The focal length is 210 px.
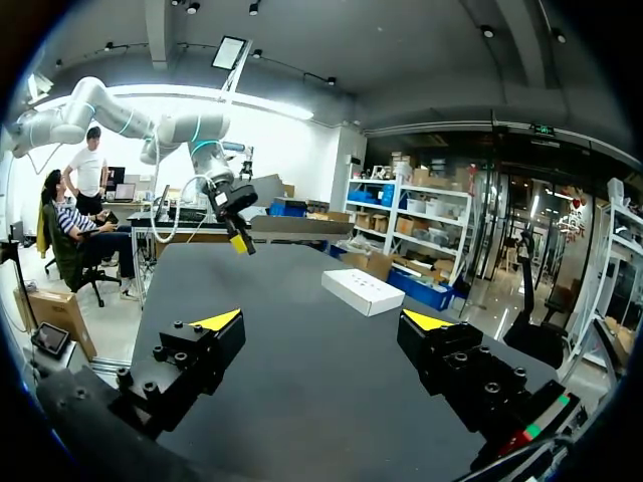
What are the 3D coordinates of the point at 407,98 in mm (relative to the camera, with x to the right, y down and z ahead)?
(1336, -2288, 2640)

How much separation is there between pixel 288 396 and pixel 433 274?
8.884 feet

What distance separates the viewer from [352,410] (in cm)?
20.3

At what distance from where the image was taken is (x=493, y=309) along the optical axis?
2171mm

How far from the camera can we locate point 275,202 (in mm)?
2652

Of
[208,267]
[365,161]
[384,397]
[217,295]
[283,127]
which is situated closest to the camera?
[384,397]

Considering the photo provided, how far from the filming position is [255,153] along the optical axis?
332.7cm

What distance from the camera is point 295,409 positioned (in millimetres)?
196

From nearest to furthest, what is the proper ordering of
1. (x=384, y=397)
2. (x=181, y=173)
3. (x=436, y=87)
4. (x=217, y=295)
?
(x=384, y=397)
(x=217, y=295)
(x=436, y=87)
(x=181, y=173)

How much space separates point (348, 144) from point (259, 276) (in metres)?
4.012

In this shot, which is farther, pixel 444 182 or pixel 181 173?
pixel 181 173

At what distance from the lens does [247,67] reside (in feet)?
8.118

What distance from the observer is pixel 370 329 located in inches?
15.95

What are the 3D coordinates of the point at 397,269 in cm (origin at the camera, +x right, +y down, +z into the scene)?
(96.1, 36.8, 264.9)

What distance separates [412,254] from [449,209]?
3.316ft

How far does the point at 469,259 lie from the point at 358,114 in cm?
327.3

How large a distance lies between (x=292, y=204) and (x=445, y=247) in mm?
1966

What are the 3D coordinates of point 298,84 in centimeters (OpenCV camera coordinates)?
(-45.4, -283.0, 304.3)

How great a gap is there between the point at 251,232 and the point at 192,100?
2803 millimetres

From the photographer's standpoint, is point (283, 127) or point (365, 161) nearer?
point (283, 127)

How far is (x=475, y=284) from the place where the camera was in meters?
2.055

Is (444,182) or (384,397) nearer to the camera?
(384,397)

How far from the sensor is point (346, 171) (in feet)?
13.371
